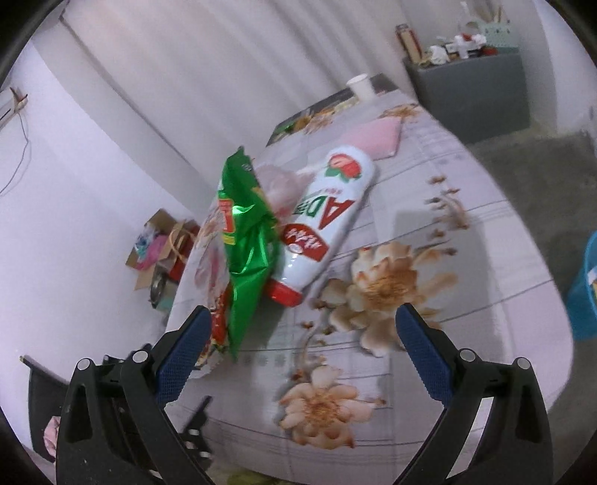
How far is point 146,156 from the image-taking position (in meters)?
1.141

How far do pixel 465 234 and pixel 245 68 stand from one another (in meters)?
1.088

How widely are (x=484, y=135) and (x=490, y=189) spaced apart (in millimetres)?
885

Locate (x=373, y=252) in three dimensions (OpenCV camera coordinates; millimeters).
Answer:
(74, 8, 241)

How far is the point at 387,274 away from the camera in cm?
21.6

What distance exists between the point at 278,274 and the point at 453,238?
0.577ft

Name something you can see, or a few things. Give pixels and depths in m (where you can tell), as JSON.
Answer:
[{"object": "grey cabinet", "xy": [481, 93]}, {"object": "box", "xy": [161, 246]}, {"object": "pink packet", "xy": [377, 138], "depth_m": 0.313}, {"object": "green bag", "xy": [248, 239], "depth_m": 0.180}, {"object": "white paper cup", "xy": [361, 87], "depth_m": 0.518}, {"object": "blue trash bin", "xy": [584, 287]}]

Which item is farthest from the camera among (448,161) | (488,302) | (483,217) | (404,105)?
(404,105)

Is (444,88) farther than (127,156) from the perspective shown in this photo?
No

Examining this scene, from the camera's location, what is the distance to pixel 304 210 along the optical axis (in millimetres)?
235

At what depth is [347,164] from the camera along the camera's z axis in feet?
0.796

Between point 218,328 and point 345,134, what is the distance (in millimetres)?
402

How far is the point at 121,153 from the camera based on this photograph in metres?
1.023

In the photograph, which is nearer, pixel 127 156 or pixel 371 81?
pixel 371 81

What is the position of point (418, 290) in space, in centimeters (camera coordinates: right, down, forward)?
(10.2, 4.2, 18.8)

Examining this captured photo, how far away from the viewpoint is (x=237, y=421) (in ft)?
0.671

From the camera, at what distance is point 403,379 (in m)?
0.150

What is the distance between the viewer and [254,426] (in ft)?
0.627
